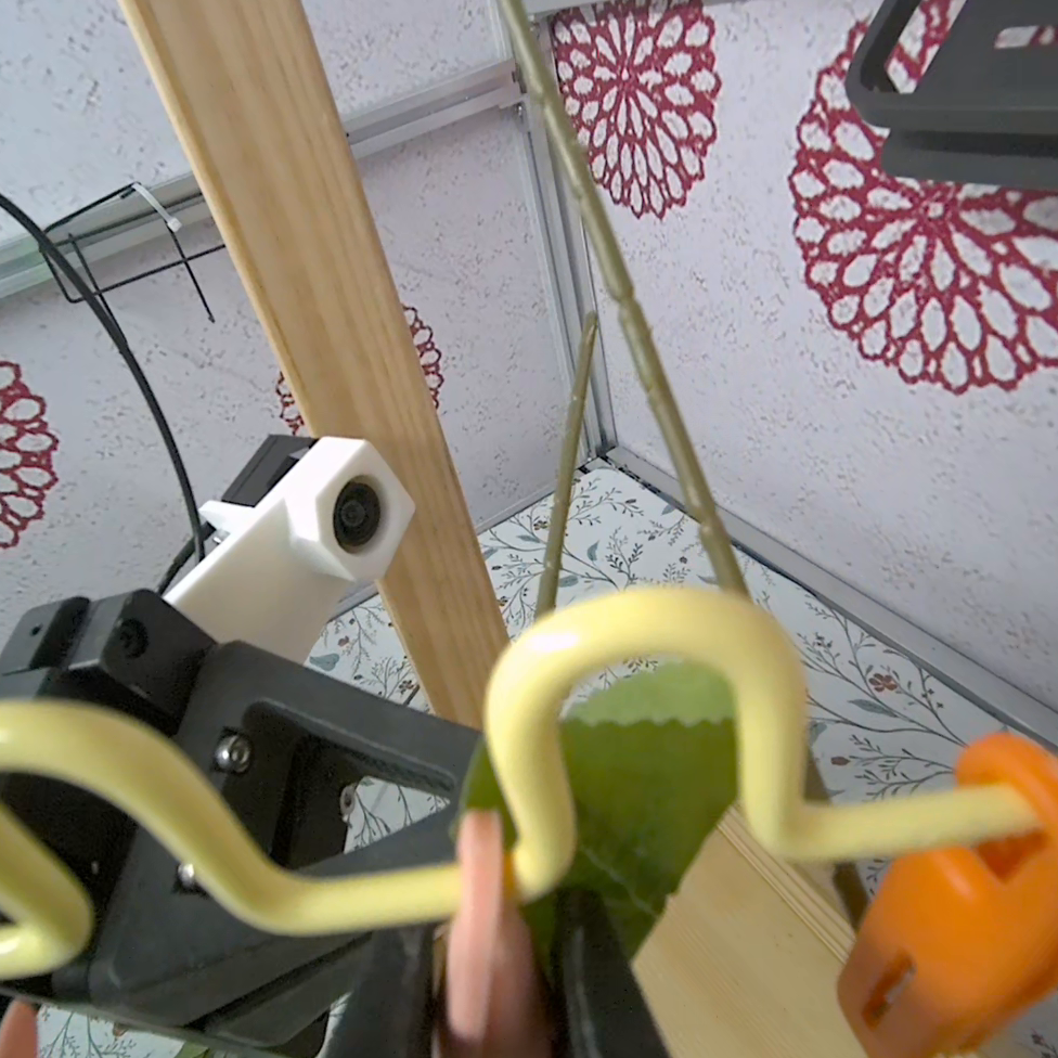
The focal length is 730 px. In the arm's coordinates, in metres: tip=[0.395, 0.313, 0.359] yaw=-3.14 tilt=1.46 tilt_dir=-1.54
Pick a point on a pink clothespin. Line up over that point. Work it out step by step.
Pink clothespin: at (492, 967)
Spot straight below the gripper: (498, 937)
Error right in the picture ~ 0.003 m
Error up in the picture ~ -0.009 m
Picture right, in the arm's axes = (cos(yaw), sin(yaw)) = (cos(-3.14), sin(-3.14)) = (-1.000, -0.002)
Picture up, in the arm's axes = (-sin(yaw), cos(yaw)) = (0.002, -1.000)
Move = error right * picture right + error up * picture up = 0.003 * (-1.000, -0.002) + (-0.009) * (0.002, -1.000) = (-0.003, 0.009) m
Target = tip + move = (0.395, 0.313) + (-0.003, 0.009) = (0.392, 0.322) m
Length of the move = sqrt((-0.003)**2 + 0.009**2) = 0.009 m
Lined up before moving (within 0.02 m)? 0.009 < 0.02, so yes
